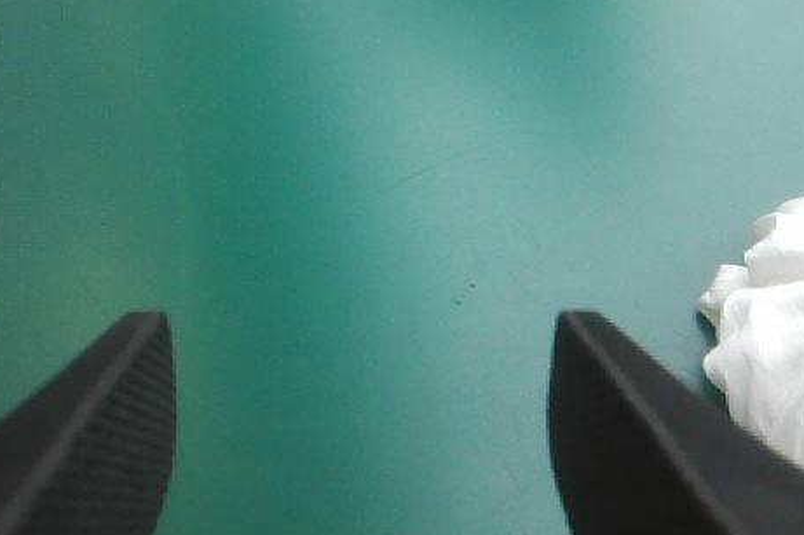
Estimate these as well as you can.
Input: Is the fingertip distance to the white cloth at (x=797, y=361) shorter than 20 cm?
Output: no
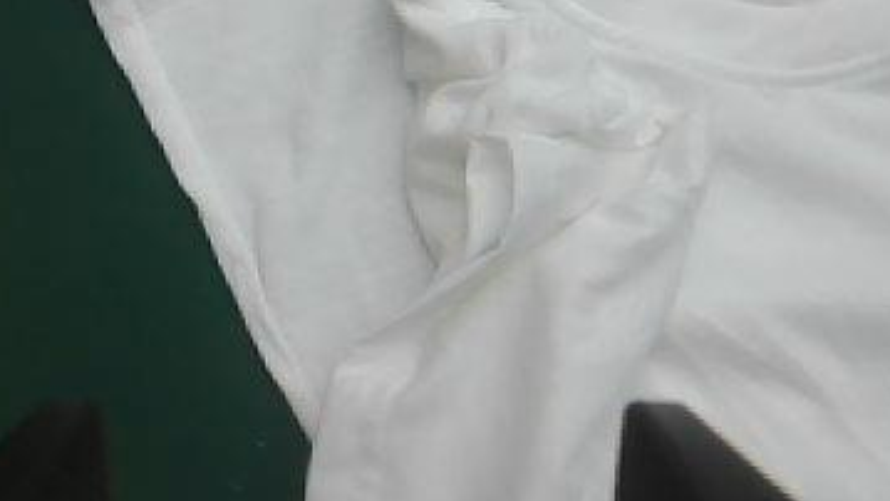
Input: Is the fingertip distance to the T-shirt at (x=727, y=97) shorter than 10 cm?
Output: no
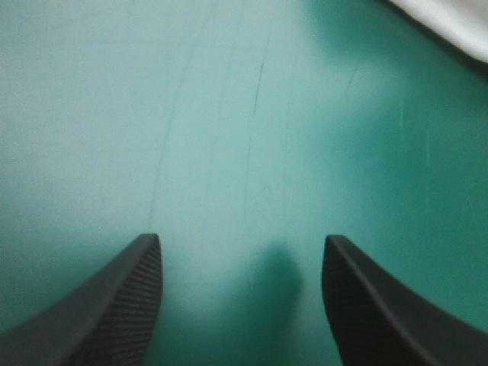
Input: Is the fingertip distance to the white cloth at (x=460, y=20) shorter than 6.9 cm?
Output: no
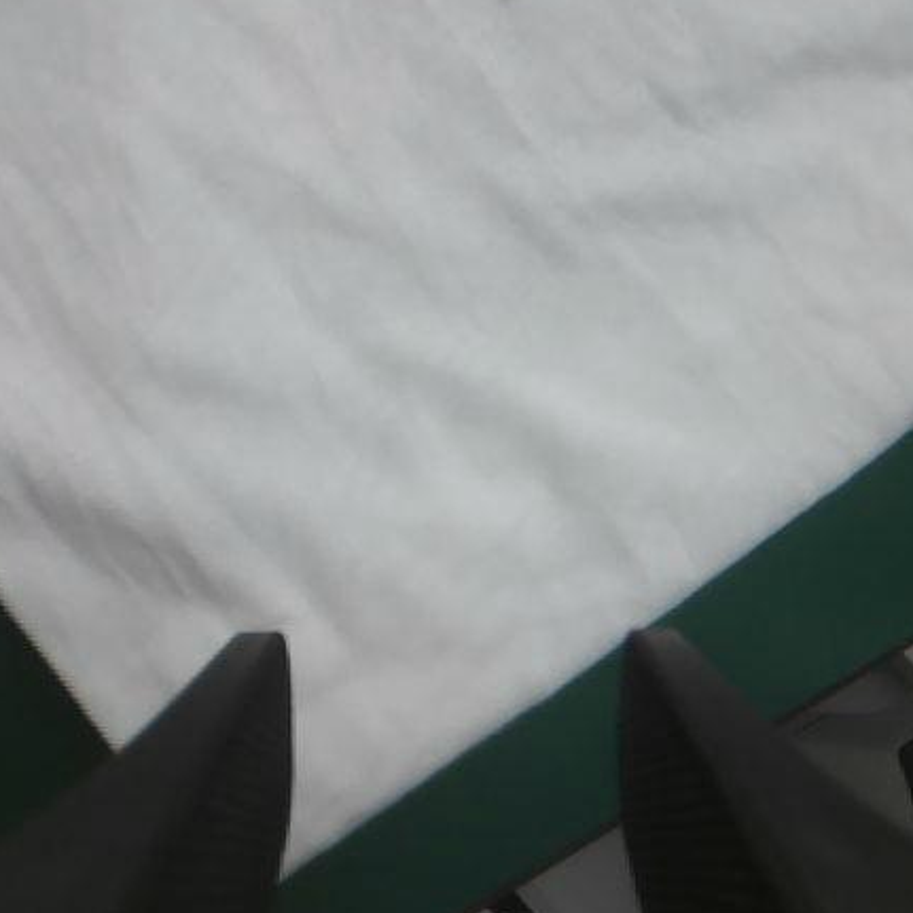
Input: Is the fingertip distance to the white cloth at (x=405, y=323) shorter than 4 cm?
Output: no
